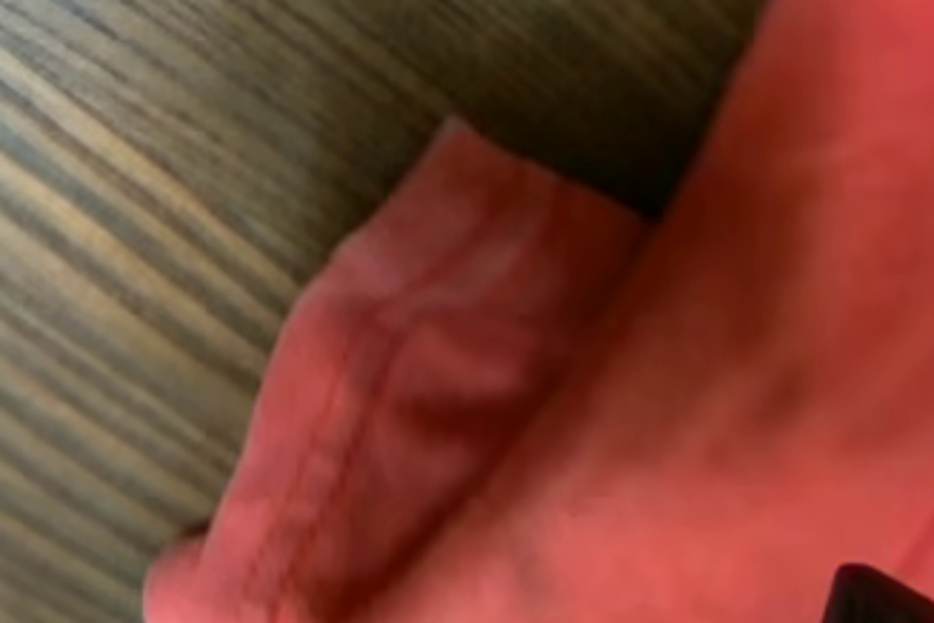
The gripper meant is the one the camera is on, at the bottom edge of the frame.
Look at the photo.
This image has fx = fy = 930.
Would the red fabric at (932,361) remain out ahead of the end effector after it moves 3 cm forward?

Yes.

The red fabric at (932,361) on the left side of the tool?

No.

